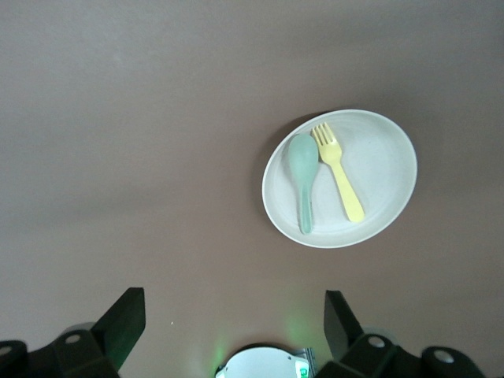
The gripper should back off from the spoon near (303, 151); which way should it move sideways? left
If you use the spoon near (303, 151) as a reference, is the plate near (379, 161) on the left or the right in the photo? right
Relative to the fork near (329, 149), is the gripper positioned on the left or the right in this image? left
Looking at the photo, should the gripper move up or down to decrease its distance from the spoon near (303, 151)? up
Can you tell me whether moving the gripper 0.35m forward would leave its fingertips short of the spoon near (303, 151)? No.
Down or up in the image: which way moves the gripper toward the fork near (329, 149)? up
